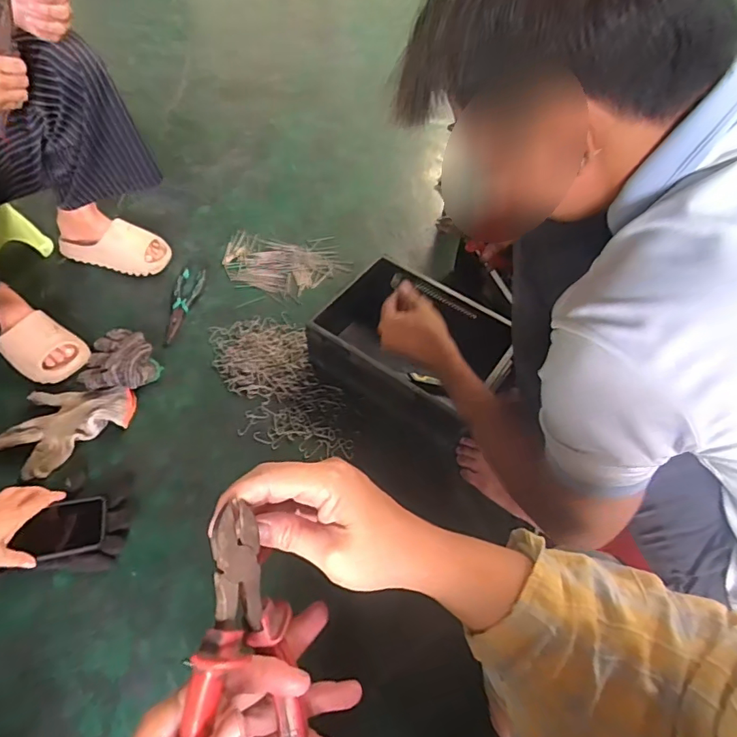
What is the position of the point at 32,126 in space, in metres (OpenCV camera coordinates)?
(-0.522, -0.376, 0.774)

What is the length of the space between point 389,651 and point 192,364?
2.004 ft

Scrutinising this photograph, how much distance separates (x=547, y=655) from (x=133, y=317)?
3.081 ft

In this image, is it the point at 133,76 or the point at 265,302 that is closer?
the point at 265,302

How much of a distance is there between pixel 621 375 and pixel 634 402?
0.073 feet

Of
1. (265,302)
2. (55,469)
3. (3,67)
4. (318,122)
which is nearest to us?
(3,67)

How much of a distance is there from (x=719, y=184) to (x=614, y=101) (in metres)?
0.09

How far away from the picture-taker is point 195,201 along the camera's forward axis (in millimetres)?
1234

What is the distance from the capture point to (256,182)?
129.1 cm

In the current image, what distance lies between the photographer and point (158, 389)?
3.040ft

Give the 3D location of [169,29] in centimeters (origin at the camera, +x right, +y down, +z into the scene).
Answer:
(-71.2, -121.8, 178.4)

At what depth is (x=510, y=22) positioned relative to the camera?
0.31 meters

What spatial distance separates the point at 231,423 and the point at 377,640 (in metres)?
0.44

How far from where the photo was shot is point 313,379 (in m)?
0.96

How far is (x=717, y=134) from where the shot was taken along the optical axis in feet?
1.12

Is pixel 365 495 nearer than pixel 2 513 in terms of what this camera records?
Yes

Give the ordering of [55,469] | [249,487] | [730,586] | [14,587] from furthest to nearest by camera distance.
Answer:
[55,469] > [14,587] > [730,586] > [249,487]

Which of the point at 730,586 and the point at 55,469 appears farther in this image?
the point at 55,469

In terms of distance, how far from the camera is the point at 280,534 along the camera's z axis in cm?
27.9

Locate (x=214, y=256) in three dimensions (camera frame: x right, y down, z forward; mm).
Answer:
(-357, -260, 1156)

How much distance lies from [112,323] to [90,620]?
554 mm

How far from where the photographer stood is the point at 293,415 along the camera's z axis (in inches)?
36.03

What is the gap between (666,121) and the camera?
345mm
